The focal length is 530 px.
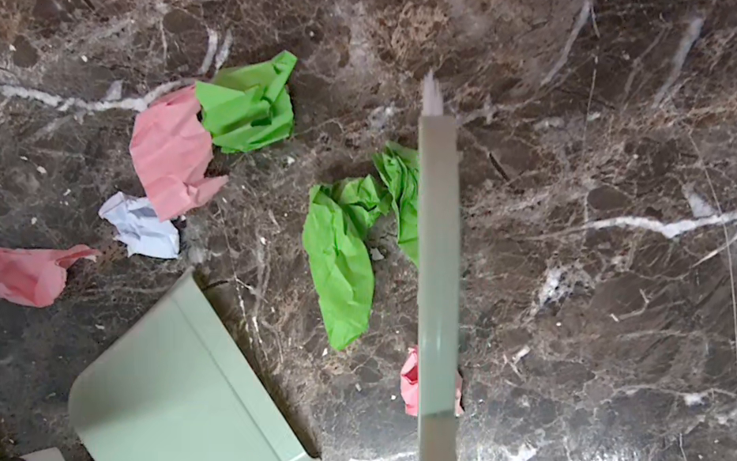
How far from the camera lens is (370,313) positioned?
0.30 m

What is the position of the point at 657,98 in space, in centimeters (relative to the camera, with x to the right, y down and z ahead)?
(14.5, -5.9, 26.5)

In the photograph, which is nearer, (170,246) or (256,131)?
(256,131)

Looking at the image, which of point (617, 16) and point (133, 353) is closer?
point (617, 16)

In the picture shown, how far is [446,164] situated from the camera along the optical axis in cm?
10.5

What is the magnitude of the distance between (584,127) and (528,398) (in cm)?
13.7

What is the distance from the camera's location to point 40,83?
0.35 meters

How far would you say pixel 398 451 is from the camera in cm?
29.4

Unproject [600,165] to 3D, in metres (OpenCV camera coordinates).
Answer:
(0.120, -0.029, 0.271)

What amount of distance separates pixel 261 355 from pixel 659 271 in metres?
0.23

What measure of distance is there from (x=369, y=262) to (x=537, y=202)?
9.3 centimetres

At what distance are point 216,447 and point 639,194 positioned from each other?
27.4 cm

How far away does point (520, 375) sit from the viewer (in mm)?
278

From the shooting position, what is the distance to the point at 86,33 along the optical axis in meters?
0.35

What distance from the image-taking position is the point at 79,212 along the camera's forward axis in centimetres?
34.8

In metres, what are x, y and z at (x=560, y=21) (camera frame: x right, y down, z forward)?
(0.098, -0.094, 0.278)

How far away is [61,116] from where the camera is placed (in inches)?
13.81

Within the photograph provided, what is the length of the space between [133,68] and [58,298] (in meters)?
0.13

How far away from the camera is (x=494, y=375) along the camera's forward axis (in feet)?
0.92

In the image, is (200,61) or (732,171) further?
(200,61)

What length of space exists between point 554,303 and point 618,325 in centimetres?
3.5
